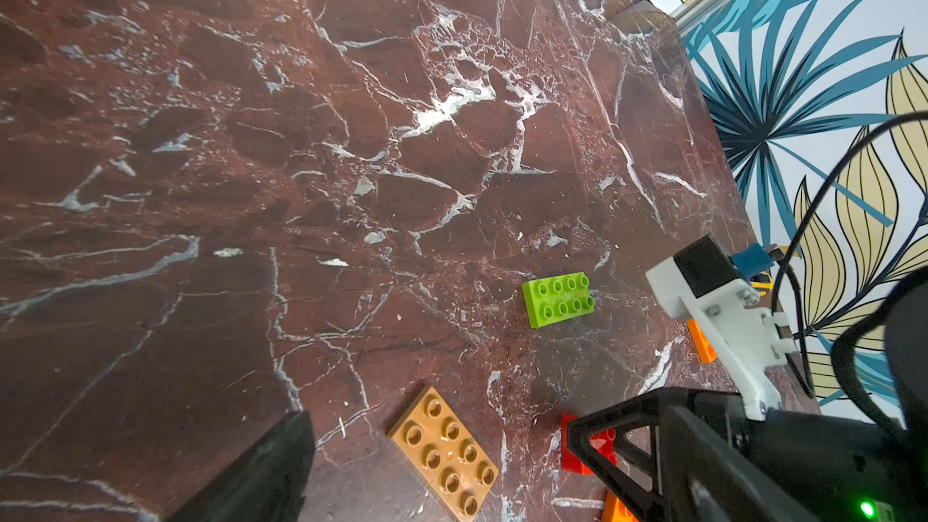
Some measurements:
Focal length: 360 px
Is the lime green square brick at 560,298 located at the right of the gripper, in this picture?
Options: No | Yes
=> Yes
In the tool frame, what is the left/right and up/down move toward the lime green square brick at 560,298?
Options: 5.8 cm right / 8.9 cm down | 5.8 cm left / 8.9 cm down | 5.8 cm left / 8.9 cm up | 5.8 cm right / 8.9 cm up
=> 5.8 cm right / 8.9 cm down
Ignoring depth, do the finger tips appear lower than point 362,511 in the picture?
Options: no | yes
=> no
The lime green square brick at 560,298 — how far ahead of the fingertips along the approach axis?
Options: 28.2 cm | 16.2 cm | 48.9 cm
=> 16.2 cm
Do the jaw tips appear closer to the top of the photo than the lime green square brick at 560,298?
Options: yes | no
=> no
